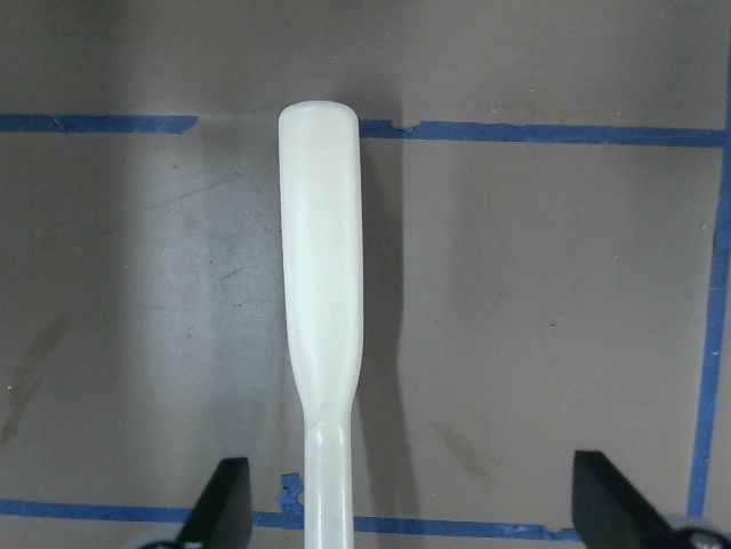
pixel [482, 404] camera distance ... 29 cm
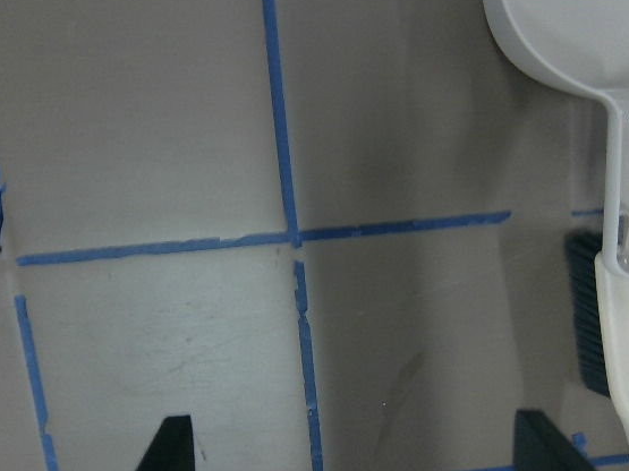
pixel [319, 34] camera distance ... 42 cm
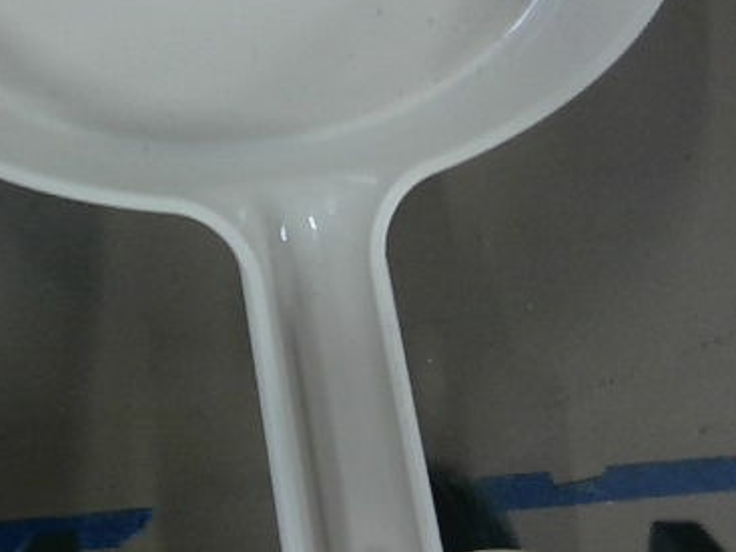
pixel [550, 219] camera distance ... 27 cm
